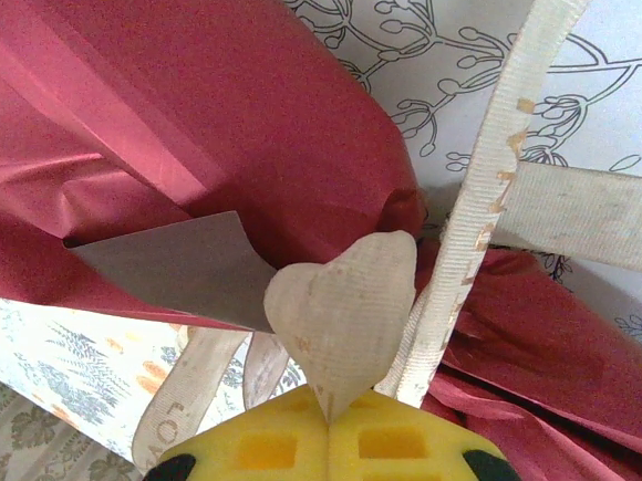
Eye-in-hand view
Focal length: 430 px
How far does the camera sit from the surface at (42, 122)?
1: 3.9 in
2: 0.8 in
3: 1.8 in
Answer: 1
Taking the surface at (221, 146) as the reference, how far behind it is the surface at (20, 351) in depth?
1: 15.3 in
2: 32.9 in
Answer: 1
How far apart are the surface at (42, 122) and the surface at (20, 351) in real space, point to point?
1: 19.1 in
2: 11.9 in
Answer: 1
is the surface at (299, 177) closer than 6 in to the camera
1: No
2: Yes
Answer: 2
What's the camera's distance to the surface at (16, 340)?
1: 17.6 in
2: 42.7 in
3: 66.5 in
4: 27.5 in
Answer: 1
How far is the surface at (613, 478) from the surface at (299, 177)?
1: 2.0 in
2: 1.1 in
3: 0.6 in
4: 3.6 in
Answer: 4
